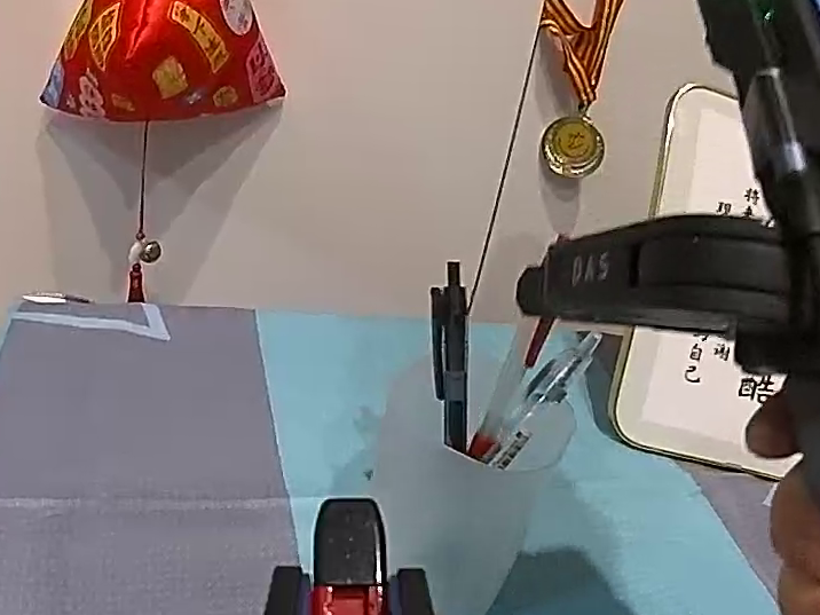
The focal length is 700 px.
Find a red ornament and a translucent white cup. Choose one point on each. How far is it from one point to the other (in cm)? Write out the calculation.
Red ornament: pixel (166, 40), depth ~ 41.1 cm
Translucent white cup: pixel (458, 515), depth ~ 25.3 cm
Gap across the image ~ 33.1 cm
Depth gap = 41.1 - 25.3 = 15.8 cm
Straight-line distance = sqrt(gap across the image**2 + depth gap**2) = sqrt(33.1**2 + 15.8**2) = 36.7 cm
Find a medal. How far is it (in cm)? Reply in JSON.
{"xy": [573, 143], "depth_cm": 63.8}
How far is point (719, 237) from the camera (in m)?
0.114
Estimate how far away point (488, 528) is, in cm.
25.8
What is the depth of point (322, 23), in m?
0.552
